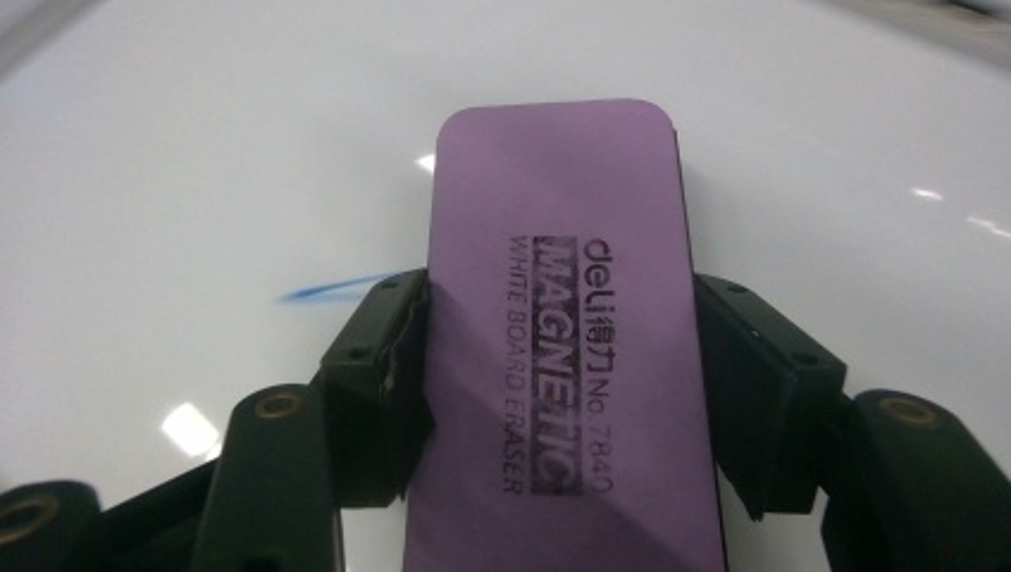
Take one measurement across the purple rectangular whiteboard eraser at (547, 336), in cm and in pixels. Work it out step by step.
True size ≈ 4.2 cm
Edge pixels: (430, 336), (695, 336)
Apparent size = 695 - 430 = 265 px
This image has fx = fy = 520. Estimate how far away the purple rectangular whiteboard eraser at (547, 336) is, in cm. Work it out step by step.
Distance = focal length × true size / apparent size = 520 × 4.2 / 265 = 8.2 cm
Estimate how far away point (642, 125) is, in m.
0.093
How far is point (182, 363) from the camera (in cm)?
12.9
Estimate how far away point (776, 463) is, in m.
0.068
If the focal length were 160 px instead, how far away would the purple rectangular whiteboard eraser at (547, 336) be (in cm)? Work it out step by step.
Distance = focal length × true size / apparent size = 160 × 4.2 / 265 = 2.5 cm
